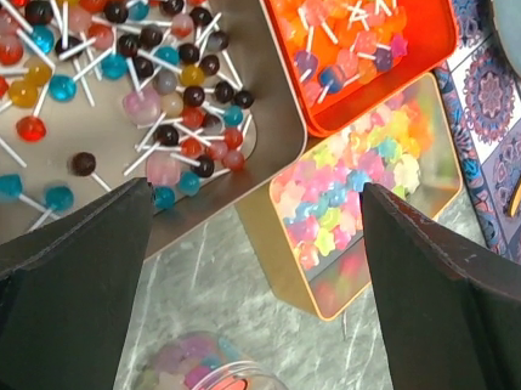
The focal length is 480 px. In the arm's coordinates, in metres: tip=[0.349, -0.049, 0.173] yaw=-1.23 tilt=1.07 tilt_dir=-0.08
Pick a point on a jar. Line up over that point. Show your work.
Jar: pixel (197, 380)
Going straight down, the gripper lands at: (100, 174)
Gap right in the picture ≈ 0.047 m
Gap up in the picture ≈ -0.119 m
Picture right, in the arm's axes = (cos(yaw), sin(yaw)) = (cos(-1.23), sin(-1.23)) = (0.334, -0.942)
Picture up, in the arm's axes = (-sin(yaw), cos(yaw)) = (0.942, 0.334)
Move = gap right · picture right + gap up · picture up = 0.047 · (0.334, -0.942) + (-0.119) · (0.942, 0.334) = (-0.096, -0.084) m
New position = tip + move = (0.349, -0.049) + (-0.096, -0.084) = (0.253, -0.133) m
Distance to move = √((-0.096)² + (-0.084)²) = 0.128 m
Already lined up (within 0.02 m)? 0.128 ≥ 0.02, so no
